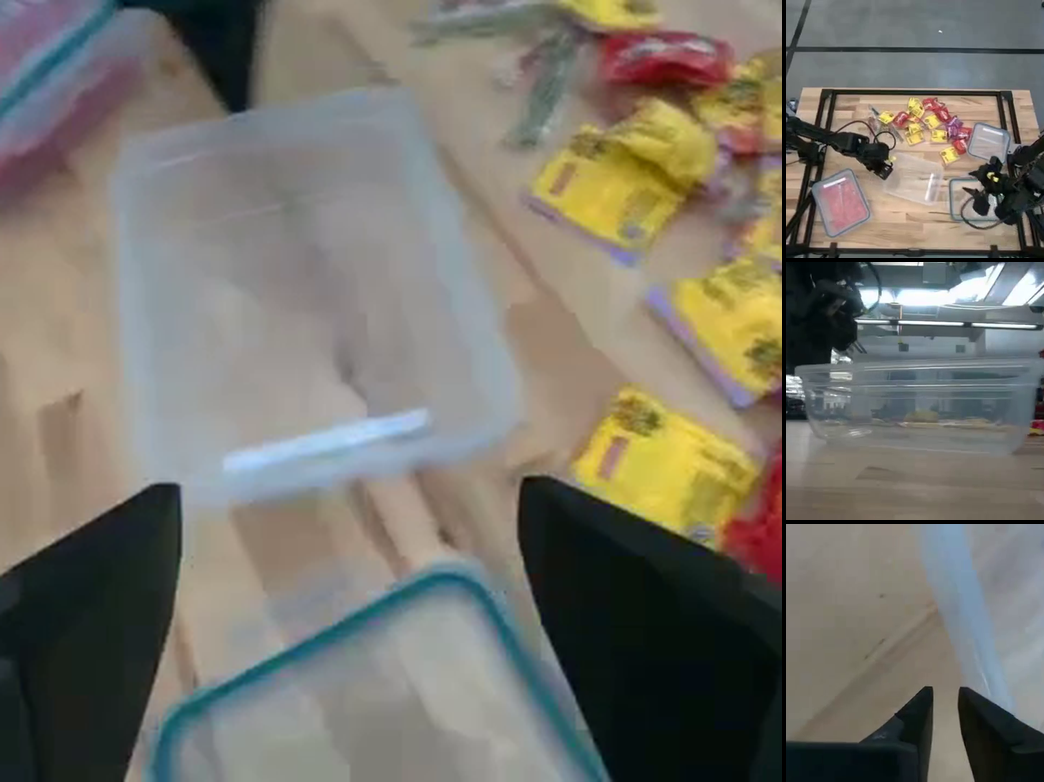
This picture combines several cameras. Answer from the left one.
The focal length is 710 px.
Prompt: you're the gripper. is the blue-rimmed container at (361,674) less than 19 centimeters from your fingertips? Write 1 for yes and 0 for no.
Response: 0

